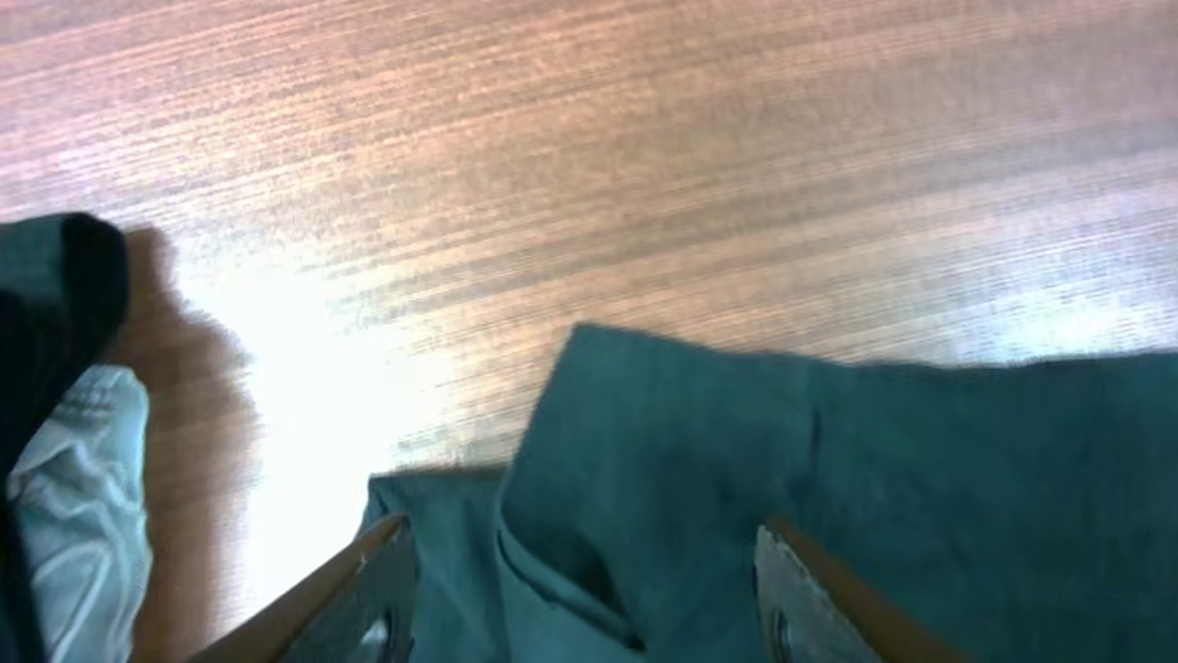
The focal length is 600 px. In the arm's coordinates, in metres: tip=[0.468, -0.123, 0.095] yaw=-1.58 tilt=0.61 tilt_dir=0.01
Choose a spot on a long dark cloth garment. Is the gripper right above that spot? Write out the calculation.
Long dark cloth garment: at (980, 479)
Where the gripper would land: (589, 484)
Offset right in the image ≈ 0.130 m
Offset up in the image ≈ 0.002 m
Image right, in the arm's axes = (cos(yaw), sin(yaw)) = (cos(-1.58), sin(-1.58)) = (-0.009, -1.000)
Image up, in the arm's axes = (-sin(yaw), cos(yaw)) = (1.000, -0.009)
Move = offset right * image right + offset up * image up = 0.130 * (-0.009, -1.000) + 0.002 * (1.000, -0.009) = (0.001, -0.130) m
Target = tip + move = (0.468, -0.123) + (0.001, -0.130) = (0.469, -0.253) m
Distance to move = sqrt(0.001^2 + (-0.130)^2) = 0.130 m
Lined up (within 0.02 m)? 0.130 >= 0.02, so no
